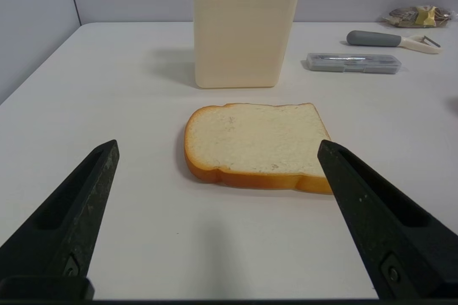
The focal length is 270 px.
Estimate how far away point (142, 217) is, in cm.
20.9
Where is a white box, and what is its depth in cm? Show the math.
Position in the image: (240, 42)
Opposite edges: (194, 44), (287, 44)
Apparent size = 287 - 194 = 93 px
True size: about 10.8 cm
Depth = focal length * true size / apparent size = 270 * 10.8 / 93 = 31.4 cm
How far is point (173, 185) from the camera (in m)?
0.233
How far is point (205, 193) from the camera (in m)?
0.226
